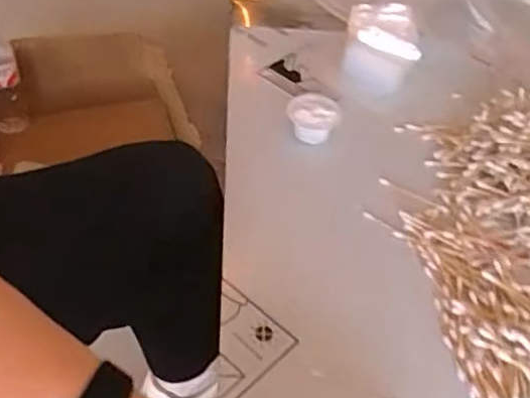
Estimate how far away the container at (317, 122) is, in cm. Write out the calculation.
Edge pixels: (286, 115), (341, 115)
Actual size ≈ 5.6 cm
Size in the image = 341 − 286 = 55 px
Focal length ≈ 660 px
Depth = focal length × actual size ÷ size in the image = 660 × 5.6 ÷ 55 = 67.2 cm
